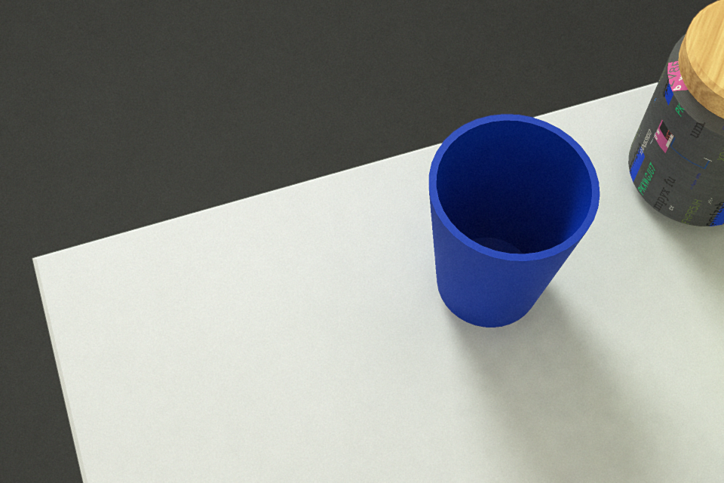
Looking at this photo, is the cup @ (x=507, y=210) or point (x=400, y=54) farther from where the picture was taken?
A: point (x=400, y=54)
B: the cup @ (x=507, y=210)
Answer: A
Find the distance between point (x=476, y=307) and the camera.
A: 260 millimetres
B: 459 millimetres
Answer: B
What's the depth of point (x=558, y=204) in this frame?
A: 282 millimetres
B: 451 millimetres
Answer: B
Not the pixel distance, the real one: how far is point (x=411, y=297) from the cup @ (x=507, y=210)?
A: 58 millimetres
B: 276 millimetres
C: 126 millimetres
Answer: A
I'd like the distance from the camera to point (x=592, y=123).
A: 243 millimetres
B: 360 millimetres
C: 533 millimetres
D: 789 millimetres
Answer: C
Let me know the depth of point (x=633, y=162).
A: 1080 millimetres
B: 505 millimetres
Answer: B
